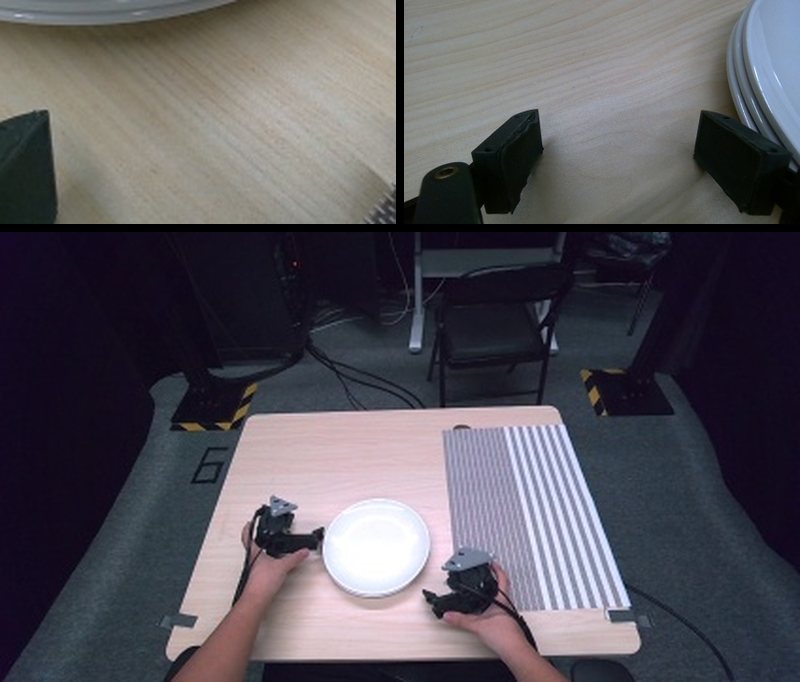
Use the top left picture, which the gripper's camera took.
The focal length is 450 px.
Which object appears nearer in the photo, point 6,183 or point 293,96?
point 6,183

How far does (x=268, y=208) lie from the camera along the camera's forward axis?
0.10m

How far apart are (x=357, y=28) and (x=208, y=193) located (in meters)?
0.07

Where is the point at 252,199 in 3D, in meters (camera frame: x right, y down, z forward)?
(0.012, 0.020, 0.104)

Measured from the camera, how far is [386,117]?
0.376 ft

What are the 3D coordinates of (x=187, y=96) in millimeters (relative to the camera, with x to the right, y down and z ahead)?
(-3, -4, 117)

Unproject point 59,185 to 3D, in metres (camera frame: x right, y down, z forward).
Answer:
(-0.033, 0.017, 0.106)

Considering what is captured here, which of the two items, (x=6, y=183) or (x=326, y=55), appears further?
(x=326, y=55)

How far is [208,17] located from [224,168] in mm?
46

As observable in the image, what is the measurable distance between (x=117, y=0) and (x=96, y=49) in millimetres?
25

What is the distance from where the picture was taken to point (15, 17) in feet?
0.35

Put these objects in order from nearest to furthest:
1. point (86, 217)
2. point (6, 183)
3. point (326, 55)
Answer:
point (6, 183) < point (86, 217) < point (326, 55)

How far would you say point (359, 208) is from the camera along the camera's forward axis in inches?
4.07

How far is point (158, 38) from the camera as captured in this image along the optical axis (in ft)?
0.41

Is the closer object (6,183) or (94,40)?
(6,183)

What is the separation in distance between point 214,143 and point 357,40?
0.05 m

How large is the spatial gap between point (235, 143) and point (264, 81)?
0.02 m

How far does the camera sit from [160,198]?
104mm

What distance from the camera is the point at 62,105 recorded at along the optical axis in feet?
0.38

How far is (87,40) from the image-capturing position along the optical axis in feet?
0.41

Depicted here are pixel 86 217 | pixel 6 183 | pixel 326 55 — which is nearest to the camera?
pixel 6 183

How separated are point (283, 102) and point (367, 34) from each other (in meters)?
0.03

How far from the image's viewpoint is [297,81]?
0.12 m
